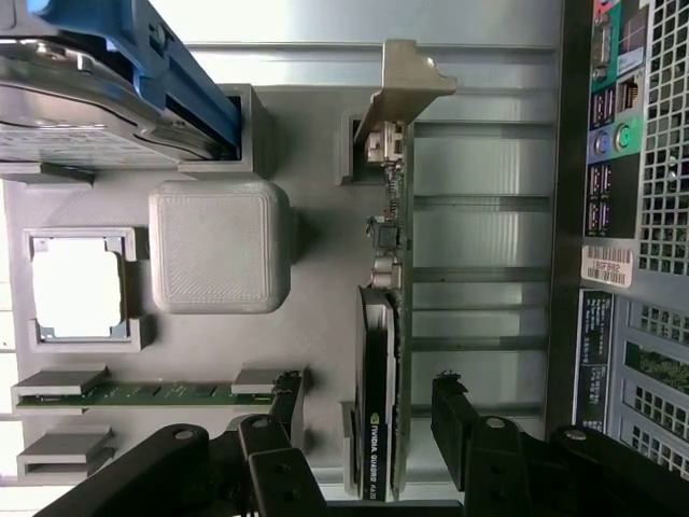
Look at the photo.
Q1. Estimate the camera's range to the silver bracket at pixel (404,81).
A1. 0.107 meters

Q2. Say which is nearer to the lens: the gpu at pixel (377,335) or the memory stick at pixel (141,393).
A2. The gpu

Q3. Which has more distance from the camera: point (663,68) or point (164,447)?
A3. Point (663,68)

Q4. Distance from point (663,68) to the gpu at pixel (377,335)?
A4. 0.156 meters

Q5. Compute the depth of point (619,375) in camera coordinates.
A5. 0.223 meters

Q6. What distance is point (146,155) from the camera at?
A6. 0.173 meters

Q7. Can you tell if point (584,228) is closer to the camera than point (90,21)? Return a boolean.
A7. False

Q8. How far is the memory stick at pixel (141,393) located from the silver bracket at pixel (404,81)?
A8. 0.200 meters

